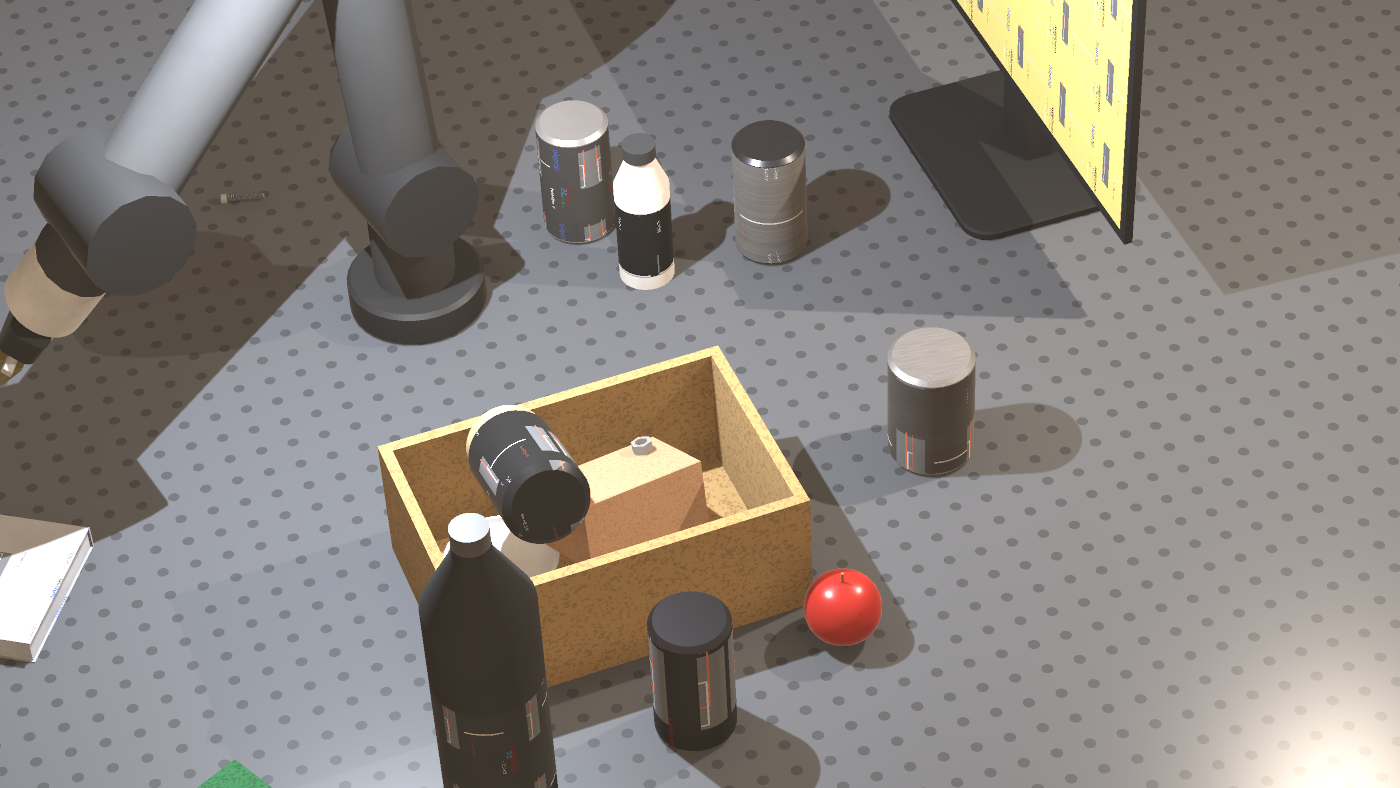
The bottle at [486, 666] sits 8.3 ft from the camera.
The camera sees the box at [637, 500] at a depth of 9.2 ft.
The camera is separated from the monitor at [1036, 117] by 10.3 ft.
